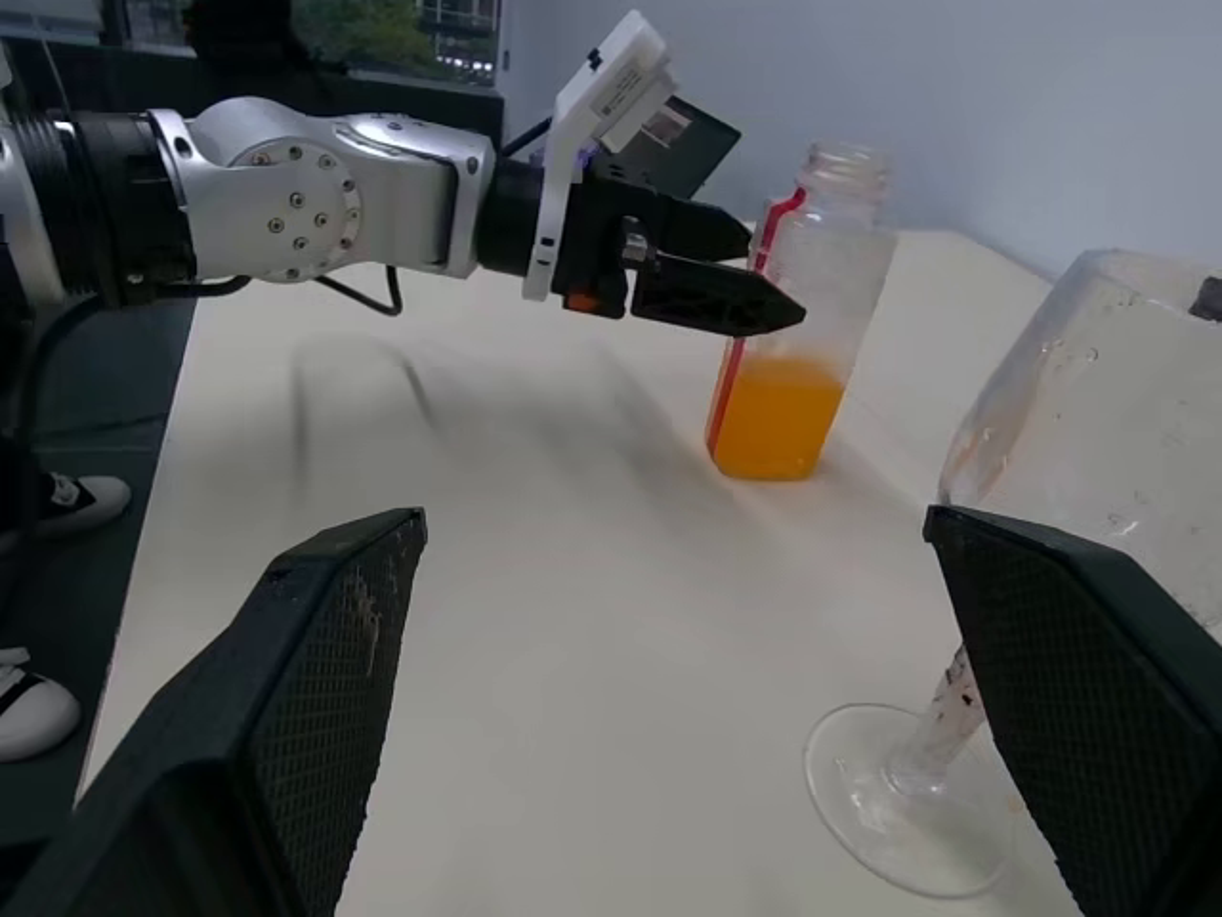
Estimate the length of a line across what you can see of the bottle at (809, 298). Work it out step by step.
Physical size ≈ 16.1 cm
Edges: (763, 478), (849, 145)
Size in pixels = √((849 − 763)² + (478 − 145)²) = 344 px
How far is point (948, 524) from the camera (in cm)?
10.1
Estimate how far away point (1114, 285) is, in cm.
15.4
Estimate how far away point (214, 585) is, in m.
0.276
